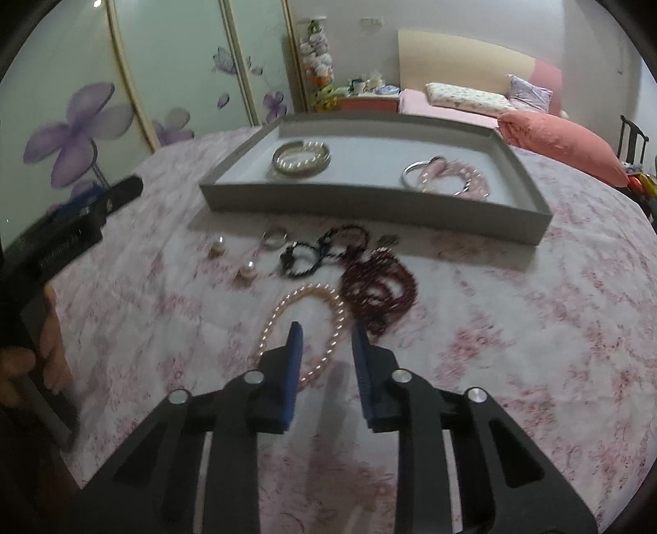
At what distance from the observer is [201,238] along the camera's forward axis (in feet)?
0.708

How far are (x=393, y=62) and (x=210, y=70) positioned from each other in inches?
56.16

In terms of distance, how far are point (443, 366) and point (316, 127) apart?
0.346 m

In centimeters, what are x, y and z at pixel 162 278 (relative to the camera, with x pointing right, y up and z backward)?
(-14.6, -1.0, -18.9)

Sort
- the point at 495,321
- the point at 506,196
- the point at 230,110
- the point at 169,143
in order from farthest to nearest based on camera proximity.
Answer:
the point at 230,110, the point at 169,143, the point at 506,196, the point at 495,321

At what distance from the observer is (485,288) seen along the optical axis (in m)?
0.146

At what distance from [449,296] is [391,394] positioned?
97mm

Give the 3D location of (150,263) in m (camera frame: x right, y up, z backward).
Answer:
(-0.175, 0.004, -0.205)

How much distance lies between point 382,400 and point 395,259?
0.367 feet

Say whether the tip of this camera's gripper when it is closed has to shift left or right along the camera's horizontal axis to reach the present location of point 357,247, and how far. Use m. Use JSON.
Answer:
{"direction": "right", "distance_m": 0.019}

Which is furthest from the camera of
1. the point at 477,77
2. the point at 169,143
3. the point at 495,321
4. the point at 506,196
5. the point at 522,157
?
the point at 477,77

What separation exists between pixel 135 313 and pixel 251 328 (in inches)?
4.65

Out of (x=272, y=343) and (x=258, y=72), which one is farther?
(x=258, y=72)

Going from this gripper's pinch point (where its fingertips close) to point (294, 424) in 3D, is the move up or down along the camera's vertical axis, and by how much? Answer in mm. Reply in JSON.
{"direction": "down", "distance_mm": 44}

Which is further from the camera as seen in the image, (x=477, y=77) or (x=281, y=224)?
(x=477, y=77)

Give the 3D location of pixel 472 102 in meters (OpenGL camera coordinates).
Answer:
(0.963, 1.092, -1.196)

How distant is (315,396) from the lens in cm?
12.0

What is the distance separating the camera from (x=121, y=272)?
205 millimetres

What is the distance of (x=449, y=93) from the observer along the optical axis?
1272 millimetres

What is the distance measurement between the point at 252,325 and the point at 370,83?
6.938 ft

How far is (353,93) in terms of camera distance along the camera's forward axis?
1.596 m

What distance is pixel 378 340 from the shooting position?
0.136m

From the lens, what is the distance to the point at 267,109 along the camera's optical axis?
148.9 centimetres

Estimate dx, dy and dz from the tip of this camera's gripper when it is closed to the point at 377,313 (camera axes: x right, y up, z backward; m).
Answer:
(0.028, 0.010, -0.016)

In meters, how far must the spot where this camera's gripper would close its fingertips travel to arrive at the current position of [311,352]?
0.017

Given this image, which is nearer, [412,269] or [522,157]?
[412,269]

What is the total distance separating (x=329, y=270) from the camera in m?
0.173
